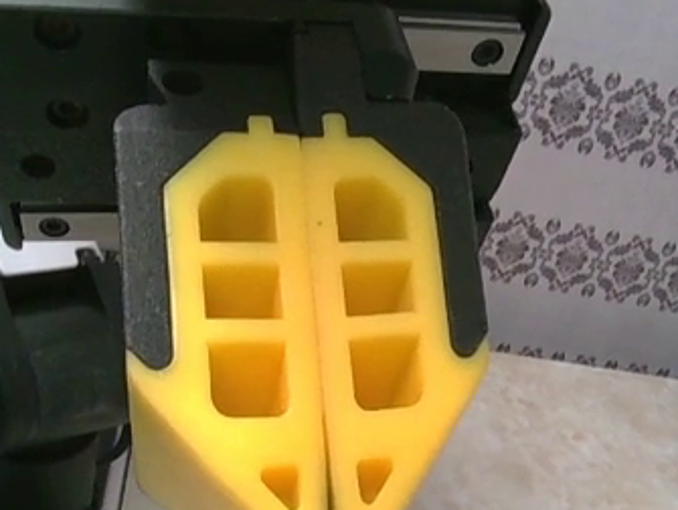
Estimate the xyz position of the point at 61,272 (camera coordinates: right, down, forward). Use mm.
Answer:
(-122, 8, 350)

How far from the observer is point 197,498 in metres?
0.105

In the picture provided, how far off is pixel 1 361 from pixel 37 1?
22.9 centimetres

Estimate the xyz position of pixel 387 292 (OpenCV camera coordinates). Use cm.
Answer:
(0.7, 0.6, 11.7)

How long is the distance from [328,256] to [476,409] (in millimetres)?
517

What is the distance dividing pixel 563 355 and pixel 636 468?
213mm

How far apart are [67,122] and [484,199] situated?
8.4 centimetres

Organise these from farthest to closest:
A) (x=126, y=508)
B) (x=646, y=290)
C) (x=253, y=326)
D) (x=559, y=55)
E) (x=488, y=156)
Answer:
(x=646, y=290)
(x=559, y=55)
(x=126, y=508)
(x=488, y=156)
(x=253, y=326)

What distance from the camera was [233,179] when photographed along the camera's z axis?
0.377 feet

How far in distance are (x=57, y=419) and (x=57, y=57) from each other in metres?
0.234

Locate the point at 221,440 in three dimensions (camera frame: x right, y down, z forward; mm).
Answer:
(-15, 24, 100)

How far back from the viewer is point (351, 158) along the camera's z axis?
11.9 cm

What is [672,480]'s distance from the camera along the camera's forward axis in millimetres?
580

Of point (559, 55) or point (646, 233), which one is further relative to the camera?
point (646, 233)

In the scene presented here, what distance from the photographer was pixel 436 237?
11.8 cm

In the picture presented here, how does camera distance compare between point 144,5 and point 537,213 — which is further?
point 537,213

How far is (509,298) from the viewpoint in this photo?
75.2cm

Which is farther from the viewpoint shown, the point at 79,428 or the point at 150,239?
the point at 79,428

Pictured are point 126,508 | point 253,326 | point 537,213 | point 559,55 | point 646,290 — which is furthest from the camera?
point 646,290

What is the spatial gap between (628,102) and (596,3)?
0.089 metres

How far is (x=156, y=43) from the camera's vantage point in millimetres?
127

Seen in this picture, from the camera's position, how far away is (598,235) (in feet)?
2.402

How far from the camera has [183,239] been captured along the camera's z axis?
0.356 ft
